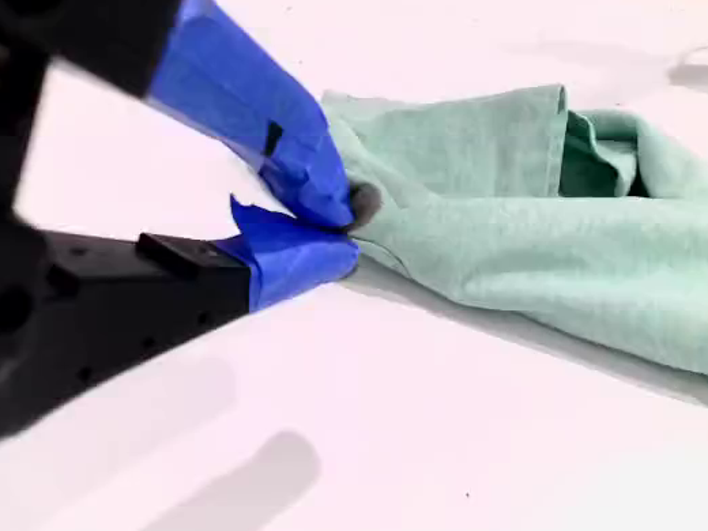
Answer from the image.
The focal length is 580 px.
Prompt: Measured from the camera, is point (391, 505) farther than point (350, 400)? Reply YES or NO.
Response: NO

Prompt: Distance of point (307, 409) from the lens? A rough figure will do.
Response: approx. 14 centimeters

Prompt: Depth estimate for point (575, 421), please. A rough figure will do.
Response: approx. 13 centimeters

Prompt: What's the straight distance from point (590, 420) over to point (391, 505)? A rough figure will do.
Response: approx. 5 centimeters

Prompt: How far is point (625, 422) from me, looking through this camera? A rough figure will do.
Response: approx. 13 centimeters

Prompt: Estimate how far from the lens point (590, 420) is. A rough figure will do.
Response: approx. 13 centimeters

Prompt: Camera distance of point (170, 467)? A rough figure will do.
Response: approx. 14 centimeters

